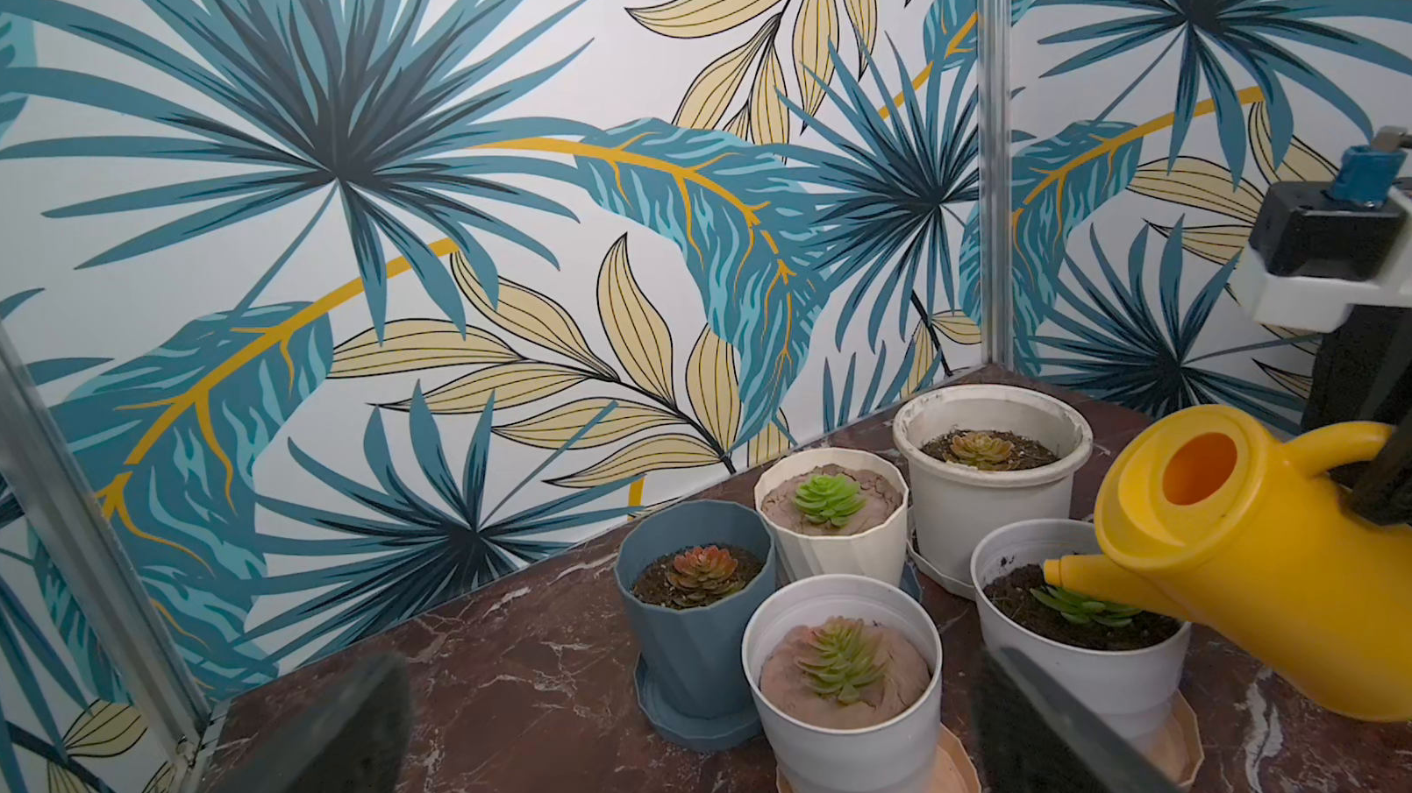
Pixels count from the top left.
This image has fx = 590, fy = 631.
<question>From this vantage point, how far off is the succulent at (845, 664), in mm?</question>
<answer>397 mm</answer>
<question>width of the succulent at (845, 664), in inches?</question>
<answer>2.3 in</answer>
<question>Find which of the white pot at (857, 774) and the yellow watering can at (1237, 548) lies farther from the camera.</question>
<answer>The white pot</answer>
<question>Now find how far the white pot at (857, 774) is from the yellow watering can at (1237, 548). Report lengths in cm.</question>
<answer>22.9 cm</answer>
